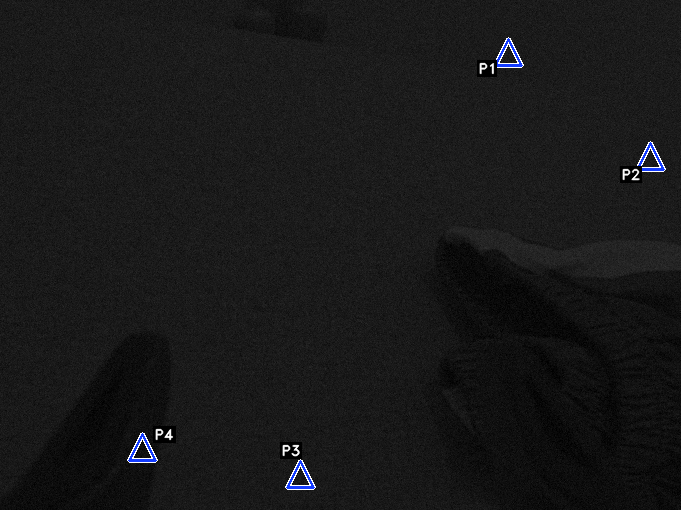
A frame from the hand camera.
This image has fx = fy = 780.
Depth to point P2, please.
45 centimeters.
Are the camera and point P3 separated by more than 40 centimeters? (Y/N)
N.
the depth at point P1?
86 centimeters.
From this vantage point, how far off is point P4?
9 centimeters.
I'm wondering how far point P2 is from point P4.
42 centimeters.
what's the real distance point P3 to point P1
72 centimeters.
